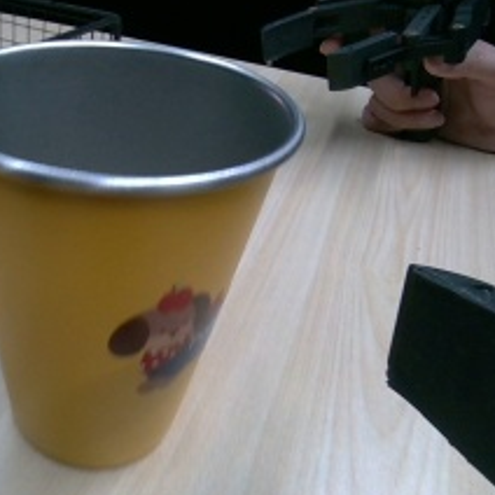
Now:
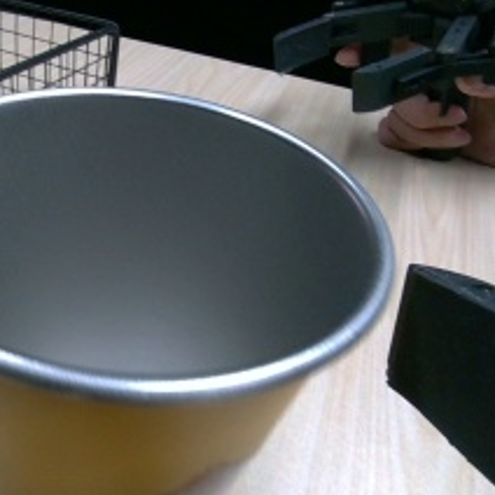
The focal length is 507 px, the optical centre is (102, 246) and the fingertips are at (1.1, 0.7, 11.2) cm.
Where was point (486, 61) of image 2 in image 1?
[446, 42]
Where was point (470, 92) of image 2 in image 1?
[437, 73]
